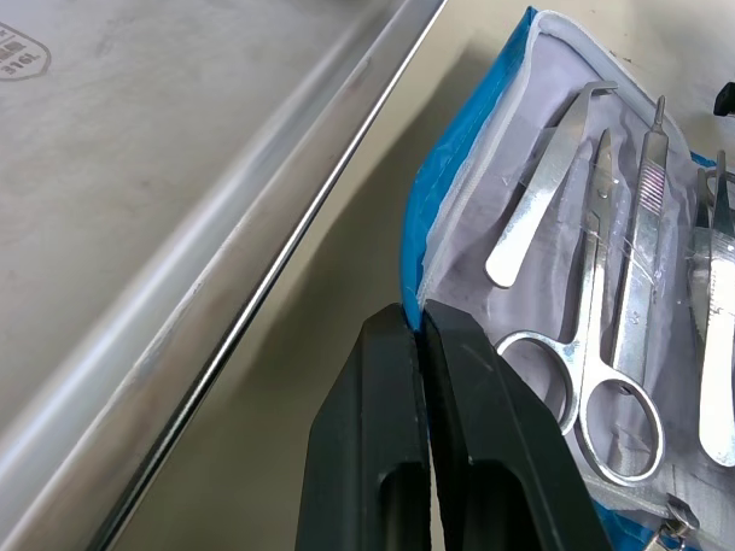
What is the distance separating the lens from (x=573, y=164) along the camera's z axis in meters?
0.139

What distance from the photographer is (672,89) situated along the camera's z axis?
24.0 cm

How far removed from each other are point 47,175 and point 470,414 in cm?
11.5

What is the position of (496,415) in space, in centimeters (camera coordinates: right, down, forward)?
(1.8, 1.9, 6.5)

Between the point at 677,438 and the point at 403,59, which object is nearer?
the point at 677,438

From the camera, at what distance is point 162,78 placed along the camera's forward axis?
0.142 metres

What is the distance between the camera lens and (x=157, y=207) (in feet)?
0.402

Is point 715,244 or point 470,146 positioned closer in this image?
point 470,146

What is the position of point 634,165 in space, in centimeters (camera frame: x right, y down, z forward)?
(8.7, -3.6, 15.2)

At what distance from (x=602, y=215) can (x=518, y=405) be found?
0.089 meters

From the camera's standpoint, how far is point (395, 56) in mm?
137

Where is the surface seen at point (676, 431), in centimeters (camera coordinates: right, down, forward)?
(7.3, 3.7, 11.1)

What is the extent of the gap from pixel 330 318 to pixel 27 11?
0.425 feet

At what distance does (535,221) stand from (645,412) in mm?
52

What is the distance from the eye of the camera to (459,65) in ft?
0.634

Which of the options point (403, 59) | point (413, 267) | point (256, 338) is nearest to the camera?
point (413, 267)

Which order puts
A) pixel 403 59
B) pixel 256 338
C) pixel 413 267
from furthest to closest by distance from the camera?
pixel 403 59
pixel 256 338
pixel 413 267

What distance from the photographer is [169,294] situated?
11.5 centimetres

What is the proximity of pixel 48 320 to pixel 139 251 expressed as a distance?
0.025 metres

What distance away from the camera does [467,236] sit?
0.379 ft

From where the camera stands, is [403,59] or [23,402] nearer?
[23,402]

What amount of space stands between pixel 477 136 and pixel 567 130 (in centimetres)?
4.5

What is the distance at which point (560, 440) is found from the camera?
6.4 centimetres
